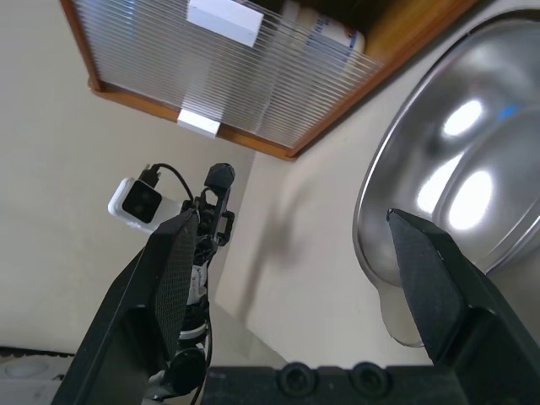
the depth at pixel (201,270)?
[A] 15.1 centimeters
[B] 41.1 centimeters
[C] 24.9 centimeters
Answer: B
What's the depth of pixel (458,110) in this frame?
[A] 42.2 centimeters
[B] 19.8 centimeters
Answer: B
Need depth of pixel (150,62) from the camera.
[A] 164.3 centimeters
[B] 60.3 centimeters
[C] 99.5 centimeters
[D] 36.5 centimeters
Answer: D
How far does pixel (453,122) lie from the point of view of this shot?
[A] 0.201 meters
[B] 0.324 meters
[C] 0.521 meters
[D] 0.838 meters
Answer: A
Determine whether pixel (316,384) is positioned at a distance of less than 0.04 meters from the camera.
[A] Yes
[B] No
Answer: B
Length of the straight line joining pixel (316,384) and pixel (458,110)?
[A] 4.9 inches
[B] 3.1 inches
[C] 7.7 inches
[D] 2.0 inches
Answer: C
